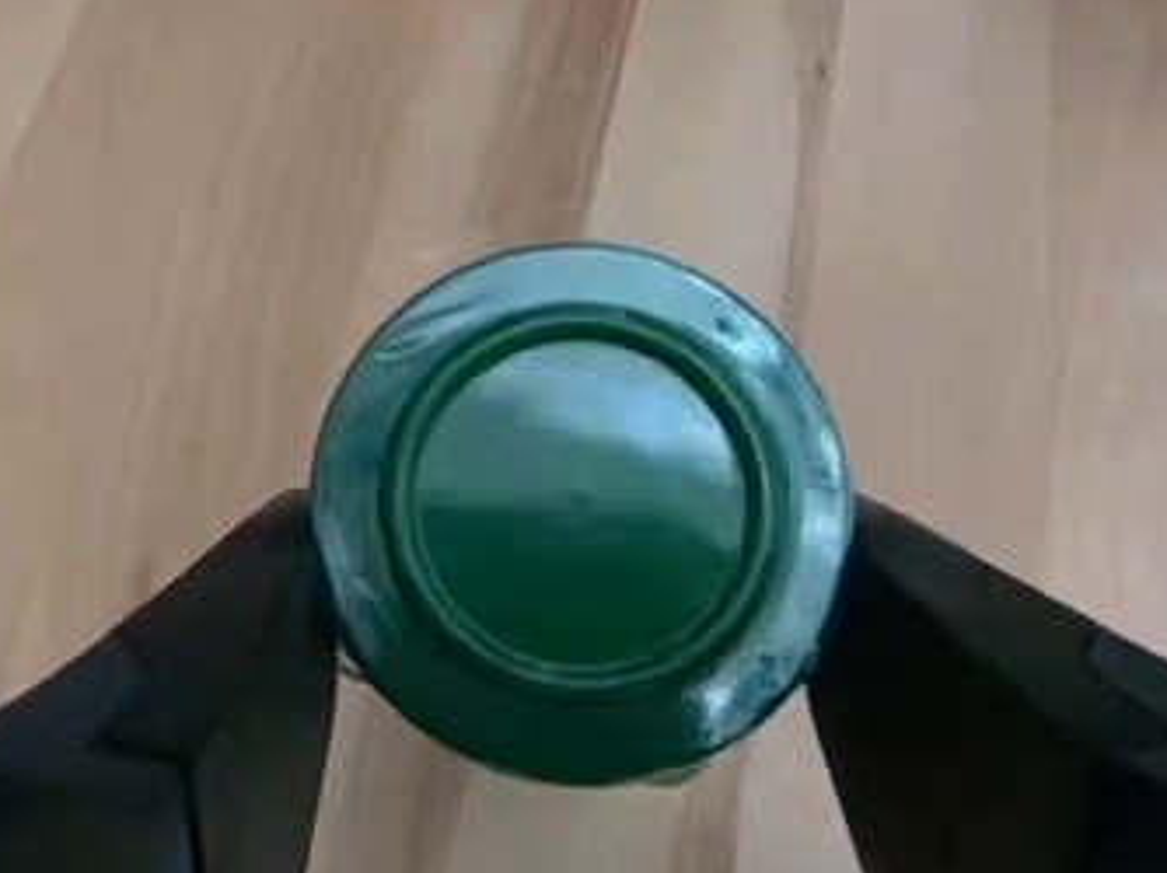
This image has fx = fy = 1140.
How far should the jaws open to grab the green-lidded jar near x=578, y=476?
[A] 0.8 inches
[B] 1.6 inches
B
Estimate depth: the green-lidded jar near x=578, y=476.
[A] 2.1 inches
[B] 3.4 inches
B
